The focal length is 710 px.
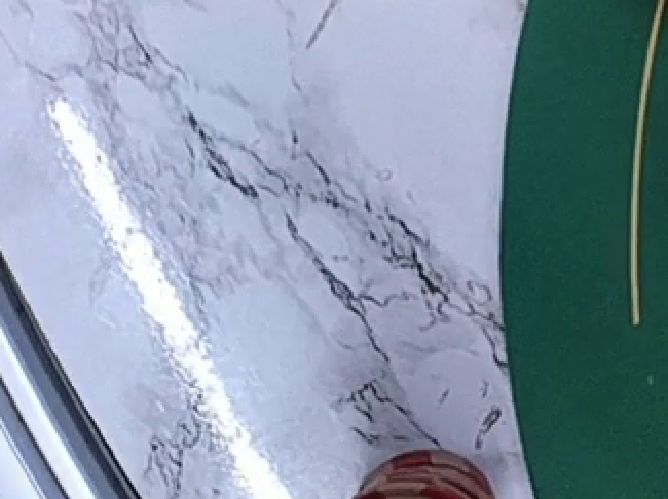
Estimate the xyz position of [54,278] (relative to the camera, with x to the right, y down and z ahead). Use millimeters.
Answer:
(-82, 8, 196)

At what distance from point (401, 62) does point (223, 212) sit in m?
0.063

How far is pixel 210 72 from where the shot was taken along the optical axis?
0.191 m

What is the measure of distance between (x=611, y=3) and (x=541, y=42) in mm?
25

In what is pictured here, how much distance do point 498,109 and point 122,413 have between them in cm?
13.6

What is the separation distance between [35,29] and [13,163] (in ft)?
0.134

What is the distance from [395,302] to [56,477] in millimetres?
117

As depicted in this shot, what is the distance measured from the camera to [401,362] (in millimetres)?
190

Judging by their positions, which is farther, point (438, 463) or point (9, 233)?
point (9, 233)

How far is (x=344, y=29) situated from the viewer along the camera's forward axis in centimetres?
18.8

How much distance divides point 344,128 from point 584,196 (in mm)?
68

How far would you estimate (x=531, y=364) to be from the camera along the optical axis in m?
0.185

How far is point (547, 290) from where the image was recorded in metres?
0.184

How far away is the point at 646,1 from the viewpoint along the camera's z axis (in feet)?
0.590

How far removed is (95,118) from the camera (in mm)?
194

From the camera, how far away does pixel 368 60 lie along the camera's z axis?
7.40 inches

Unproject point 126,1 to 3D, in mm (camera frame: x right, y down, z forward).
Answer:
(-61, -72, 193)

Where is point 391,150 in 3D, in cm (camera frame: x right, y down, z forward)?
(1.5, -2.6, 18.8)

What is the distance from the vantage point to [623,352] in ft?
0.600
